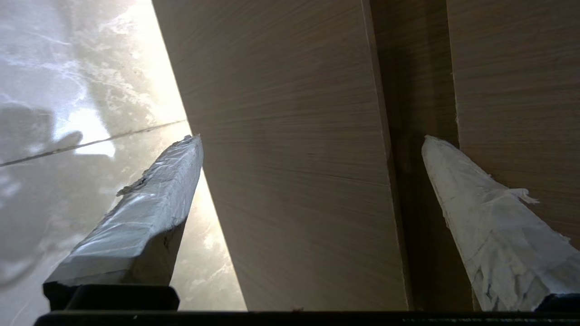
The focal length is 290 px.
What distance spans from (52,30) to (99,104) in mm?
115

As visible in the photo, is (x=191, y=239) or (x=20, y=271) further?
(x=191, y=239)

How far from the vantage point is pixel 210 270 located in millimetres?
579

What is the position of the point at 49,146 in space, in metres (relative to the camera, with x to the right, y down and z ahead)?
(-0.351, -0.026, 0.422)

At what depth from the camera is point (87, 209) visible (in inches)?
17.80

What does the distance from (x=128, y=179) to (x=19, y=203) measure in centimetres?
13.7

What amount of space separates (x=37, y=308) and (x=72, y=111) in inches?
11.51

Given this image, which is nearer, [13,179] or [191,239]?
[13,179]

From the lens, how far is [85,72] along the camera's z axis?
445 millimetres

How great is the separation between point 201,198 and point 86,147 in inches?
8.11

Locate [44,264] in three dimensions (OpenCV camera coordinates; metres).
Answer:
(-0.360, 0.146, 0.424)

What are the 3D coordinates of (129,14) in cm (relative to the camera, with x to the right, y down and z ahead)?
(-26.4, -24.6, 47.7)

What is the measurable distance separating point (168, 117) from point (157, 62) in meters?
0.097

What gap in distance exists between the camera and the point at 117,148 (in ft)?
1.555

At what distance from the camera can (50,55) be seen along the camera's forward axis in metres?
0.419

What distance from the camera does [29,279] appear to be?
0.416m

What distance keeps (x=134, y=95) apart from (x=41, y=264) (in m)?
0.286

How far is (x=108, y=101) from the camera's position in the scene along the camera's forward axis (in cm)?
46.4

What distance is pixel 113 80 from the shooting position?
46.7cm

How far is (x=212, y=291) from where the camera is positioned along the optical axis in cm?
58.5
